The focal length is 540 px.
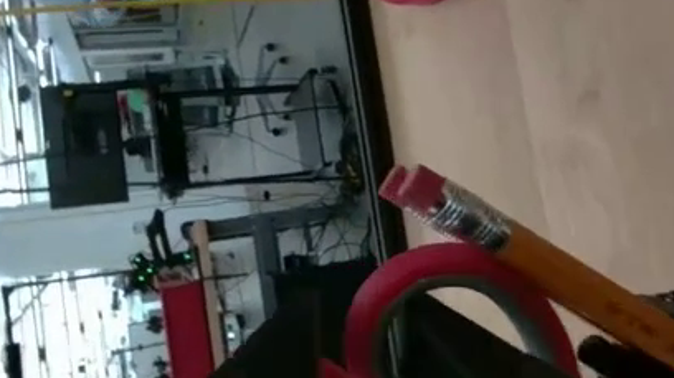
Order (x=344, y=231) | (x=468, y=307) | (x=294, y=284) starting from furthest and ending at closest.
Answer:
(x=344, y=231), (x=294, y=284), (x=468, y=307)

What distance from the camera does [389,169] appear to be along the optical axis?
423mm

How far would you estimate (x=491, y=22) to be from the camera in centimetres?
29.3

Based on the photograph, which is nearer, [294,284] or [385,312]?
[385,312]

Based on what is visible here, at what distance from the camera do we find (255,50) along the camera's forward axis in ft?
10.218

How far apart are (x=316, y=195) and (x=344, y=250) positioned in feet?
0.970

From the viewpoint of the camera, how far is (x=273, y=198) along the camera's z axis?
259.4 cm

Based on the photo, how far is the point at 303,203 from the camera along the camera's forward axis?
2597 mm

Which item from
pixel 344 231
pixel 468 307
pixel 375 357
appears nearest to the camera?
pixel 375 357

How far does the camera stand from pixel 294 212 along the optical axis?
2.530 metres

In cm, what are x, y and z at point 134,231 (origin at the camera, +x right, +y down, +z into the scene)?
(-111.8, 23.7, 287.3)

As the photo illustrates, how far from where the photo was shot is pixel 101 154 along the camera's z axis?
2183 millimetres

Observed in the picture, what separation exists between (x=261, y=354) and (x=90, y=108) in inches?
93.44

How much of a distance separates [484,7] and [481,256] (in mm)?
233

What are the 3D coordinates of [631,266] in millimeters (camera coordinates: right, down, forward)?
(120, 32, 224)

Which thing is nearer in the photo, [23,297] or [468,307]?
[468,307]

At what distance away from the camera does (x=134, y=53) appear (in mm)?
3238

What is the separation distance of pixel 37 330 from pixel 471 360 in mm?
3105

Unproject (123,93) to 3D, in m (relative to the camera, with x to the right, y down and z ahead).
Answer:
(-0.915, -0.408, 2.244)

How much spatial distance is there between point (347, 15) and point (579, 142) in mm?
255

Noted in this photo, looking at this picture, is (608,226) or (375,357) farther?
(608,226)

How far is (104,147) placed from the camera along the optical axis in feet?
7.184

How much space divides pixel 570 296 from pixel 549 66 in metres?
0.188
